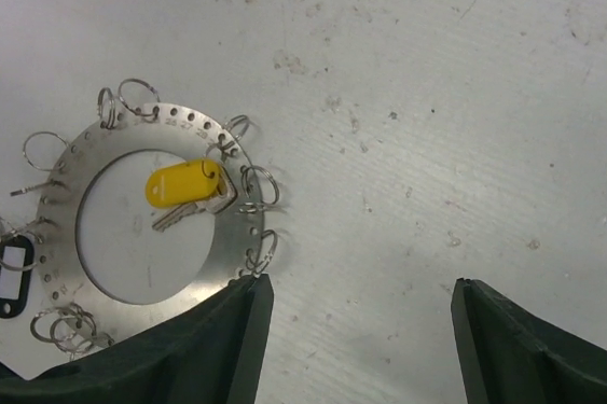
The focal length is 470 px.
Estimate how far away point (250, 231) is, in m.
0.247
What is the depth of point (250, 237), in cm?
24.6
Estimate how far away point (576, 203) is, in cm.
22.1
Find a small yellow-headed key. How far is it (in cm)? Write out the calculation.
Pixel: (183, 182)
Edge pixels: (179, 164), (188, 202)
Span in the image = sqrt((188 - 179)^2 + (202 - 164)^2) = 39 px
Real span: about 2.2 cm
Depth = focal length * real span / span in the image = 470 * 2.2 / 39 = 26.5 cm
